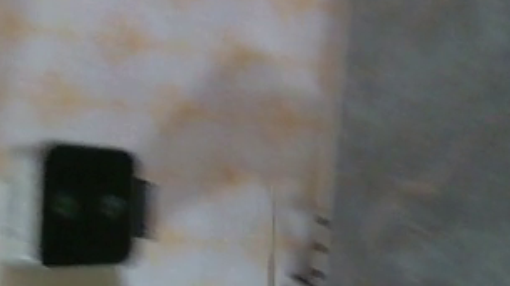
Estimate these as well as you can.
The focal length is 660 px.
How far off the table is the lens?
It's 10.4 inches up.
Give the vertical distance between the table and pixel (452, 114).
It's 0.0 inches up.
